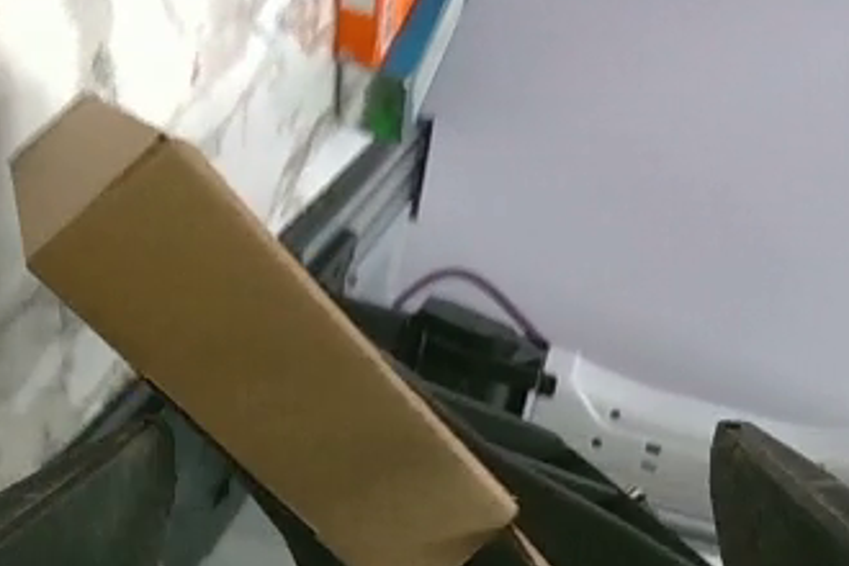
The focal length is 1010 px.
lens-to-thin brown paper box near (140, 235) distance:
0.13 metres
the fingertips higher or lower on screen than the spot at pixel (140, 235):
lower
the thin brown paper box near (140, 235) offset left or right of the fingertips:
0.04 metres to the left
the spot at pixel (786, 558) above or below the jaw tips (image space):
below
